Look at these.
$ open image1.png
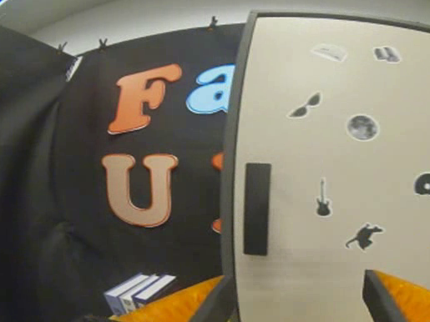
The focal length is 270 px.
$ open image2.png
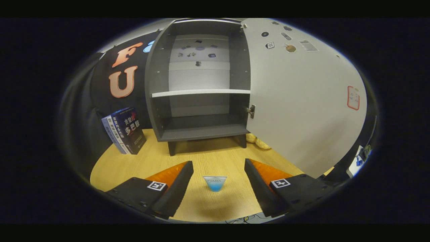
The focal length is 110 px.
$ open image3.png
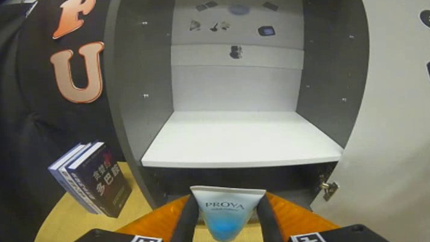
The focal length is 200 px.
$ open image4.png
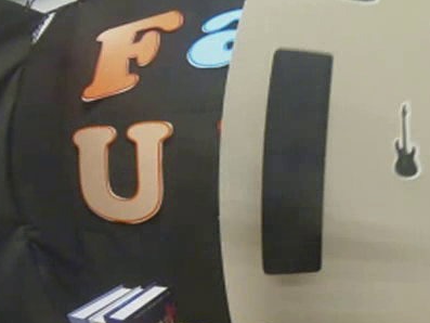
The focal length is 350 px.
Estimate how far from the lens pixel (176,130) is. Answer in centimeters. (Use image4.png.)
Roughly 89.9cm.
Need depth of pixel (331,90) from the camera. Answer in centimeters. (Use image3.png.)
About 39.5cm from the camera.
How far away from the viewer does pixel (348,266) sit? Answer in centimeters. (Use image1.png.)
Maybe 33.0cm.
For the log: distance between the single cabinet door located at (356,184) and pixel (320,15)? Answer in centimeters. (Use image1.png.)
Looks like 33.9cm.
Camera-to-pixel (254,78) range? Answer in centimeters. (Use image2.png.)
40.8cm or so.
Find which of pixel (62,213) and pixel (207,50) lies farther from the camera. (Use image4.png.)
My answer is pixel (62,213).
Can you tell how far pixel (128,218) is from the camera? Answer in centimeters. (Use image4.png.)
It's 94.3cm away.
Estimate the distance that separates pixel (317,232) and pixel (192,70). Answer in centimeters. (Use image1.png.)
Best guess: 101.5cm.
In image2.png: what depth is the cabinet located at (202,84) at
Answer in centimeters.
About 66.0cm.
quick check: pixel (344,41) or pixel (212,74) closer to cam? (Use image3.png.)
Pixel (344,41) is in front.
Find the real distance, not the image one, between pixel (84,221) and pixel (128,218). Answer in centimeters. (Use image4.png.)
Just about 17.1cm.
